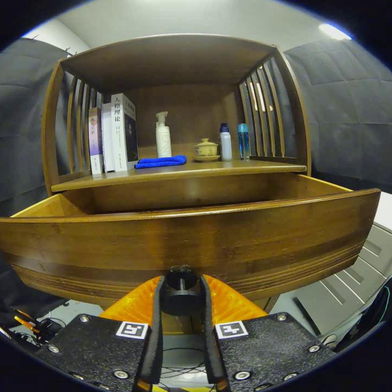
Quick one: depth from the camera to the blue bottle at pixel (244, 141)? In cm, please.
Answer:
Roughly 55.3cm.
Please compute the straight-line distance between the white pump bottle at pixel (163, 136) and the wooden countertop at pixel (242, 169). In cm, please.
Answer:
Around 30.8cm.
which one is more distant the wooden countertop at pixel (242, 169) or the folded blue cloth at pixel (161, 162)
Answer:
The folded blue cloth is farther.
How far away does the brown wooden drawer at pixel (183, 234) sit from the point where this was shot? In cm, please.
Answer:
That's 14.0cm.
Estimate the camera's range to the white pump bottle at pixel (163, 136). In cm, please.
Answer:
50.4cm from the camera.
